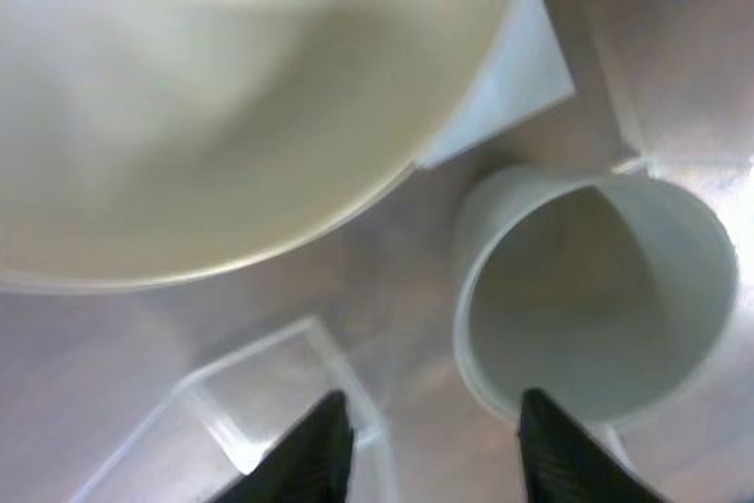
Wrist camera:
How much approach distance remains between the fingertips and the white cup? Report lengths in cm. Answer: Along the gripper's pointing direction, the white cup lies ahead of the fingertips by 10.6 centimeters.
Is the pointing axis of your fingers within 5 centimeters of the white cup? (yes/no) Answer: No.
